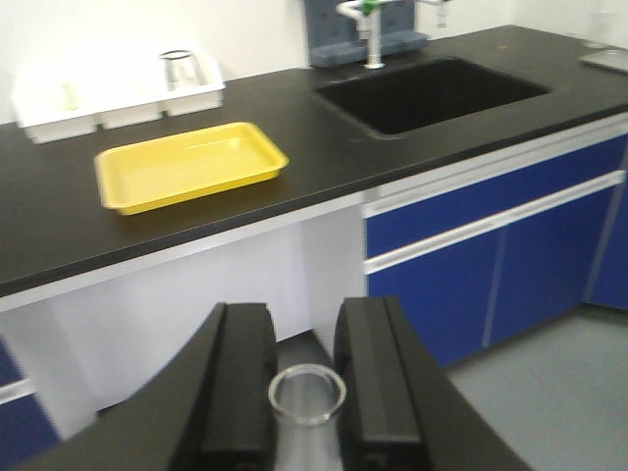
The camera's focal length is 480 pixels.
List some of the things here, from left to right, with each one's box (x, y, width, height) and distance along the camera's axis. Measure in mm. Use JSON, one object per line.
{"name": "white dish rack", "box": [12, 51, 213, 92], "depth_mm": 1275}
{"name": "yellow tray", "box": [94, 123, 194, 92], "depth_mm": 964}
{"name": "black sink", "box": [317, 58, 233, 76], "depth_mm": 1486}
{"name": "white faucet", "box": [337, 0, 109, 69], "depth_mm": 1235}
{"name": "blue cabinet", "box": [366, 136, 260, 121], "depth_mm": 1014}
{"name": "blue cabinet", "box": [368, 231, 131, 134], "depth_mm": 1196}
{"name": "blue cabinet", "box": [490, 189, 122, 154], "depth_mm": 1334}

